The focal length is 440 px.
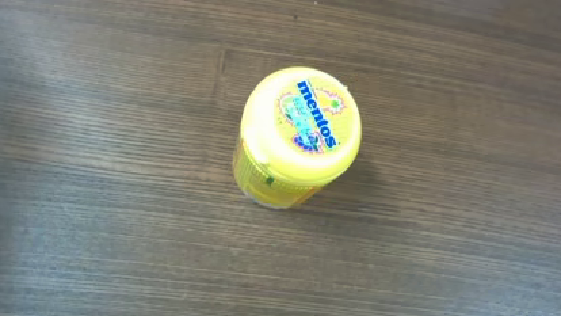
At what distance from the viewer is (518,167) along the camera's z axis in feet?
1.05

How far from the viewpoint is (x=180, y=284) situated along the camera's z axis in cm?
26.1

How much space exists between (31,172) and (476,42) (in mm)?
326

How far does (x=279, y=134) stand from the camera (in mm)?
194

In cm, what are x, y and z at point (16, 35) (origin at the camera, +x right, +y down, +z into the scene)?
(-17.1, -7.9, 28.6)

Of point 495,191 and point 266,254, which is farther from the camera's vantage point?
point 495,191

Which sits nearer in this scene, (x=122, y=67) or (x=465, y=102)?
(x=122, y=67)

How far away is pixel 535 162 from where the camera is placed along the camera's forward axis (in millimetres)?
324

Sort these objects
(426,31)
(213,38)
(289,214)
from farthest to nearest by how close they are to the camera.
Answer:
(426,31)
(213,38)
(289,214)

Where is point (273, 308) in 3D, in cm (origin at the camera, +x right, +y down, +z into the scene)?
(-0.5, 9.3, 26.5)

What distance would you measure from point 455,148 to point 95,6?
268 mm

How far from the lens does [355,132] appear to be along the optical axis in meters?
0.20

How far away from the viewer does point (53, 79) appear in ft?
0.93

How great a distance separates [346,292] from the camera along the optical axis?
0.28m

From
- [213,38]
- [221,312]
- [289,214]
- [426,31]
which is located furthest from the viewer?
[426,31]

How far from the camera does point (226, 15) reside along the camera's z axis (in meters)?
0.32

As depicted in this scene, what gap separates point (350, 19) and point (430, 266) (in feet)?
0.60

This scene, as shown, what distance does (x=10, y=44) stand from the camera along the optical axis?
0.930 ft

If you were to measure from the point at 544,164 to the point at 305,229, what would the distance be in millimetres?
187

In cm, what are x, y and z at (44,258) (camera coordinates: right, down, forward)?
(-14.0, 5.9, 25.2)

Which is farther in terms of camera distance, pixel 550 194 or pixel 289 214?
pixel 550 194

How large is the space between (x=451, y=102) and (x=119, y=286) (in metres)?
0.26

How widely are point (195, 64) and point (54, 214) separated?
132 mm
